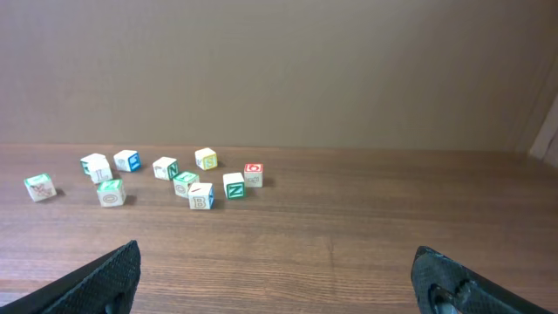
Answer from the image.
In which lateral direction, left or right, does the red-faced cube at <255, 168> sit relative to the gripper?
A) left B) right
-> A
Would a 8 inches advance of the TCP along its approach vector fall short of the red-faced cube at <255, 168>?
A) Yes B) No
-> A
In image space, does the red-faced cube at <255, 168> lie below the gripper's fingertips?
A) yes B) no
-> B
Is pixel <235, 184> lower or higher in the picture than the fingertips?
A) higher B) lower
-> A
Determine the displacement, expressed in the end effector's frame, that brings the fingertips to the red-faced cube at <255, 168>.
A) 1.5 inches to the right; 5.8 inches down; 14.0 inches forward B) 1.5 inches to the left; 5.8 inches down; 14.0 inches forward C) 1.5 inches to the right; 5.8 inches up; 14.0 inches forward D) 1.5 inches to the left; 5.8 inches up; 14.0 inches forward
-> B
